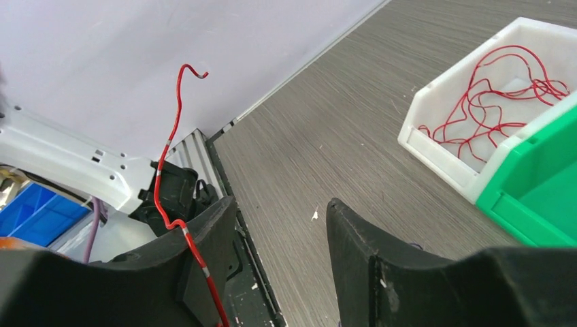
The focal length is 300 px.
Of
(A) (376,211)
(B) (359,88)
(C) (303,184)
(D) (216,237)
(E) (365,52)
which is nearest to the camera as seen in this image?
(D) (216,237)

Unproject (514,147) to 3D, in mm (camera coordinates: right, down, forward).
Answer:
(198, -17, 251)

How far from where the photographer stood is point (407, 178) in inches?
14.68

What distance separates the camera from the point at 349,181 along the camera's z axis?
41.4 centimetres

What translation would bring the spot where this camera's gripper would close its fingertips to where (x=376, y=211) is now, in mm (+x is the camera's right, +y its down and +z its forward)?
(118, 37, 219)

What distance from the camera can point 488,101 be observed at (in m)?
0.369

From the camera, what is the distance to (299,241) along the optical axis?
0.400 meters

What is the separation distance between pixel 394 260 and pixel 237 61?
0.664 meters

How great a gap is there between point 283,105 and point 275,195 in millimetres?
215

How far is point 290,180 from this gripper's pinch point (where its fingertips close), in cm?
32.2

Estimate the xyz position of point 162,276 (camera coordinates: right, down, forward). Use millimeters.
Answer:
(-25, 23, 60)

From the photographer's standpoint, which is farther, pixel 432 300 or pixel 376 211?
pixel 376 211

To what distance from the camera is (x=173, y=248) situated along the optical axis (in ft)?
0.262

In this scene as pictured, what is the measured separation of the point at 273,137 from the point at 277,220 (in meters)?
0.179

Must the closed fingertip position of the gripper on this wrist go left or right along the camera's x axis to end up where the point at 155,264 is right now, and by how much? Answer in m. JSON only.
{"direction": "left", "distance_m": 0.025}

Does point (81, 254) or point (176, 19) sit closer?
point (176, 19)

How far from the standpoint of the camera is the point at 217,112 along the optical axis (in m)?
0.717

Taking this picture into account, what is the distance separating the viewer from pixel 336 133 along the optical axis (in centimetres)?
47.9

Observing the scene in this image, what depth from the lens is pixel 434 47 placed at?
477mm

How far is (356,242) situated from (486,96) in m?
0.384

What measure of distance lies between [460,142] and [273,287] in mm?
295

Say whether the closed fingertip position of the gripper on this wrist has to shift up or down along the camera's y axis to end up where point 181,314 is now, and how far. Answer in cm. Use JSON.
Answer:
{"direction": "down", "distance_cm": 1.8}

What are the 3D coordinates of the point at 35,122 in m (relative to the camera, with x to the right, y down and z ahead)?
(-0.269, -0.048, 0.314)

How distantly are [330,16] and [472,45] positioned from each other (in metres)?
0.351

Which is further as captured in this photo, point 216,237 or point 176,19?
point 176,19

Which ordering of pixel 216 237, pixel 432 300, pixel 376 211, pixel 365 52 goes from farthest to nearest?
pixel 365 52, pixel 376 211, pixel 216 237, pixel 432 300

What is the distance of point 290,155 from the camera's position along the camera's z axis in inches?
19.83
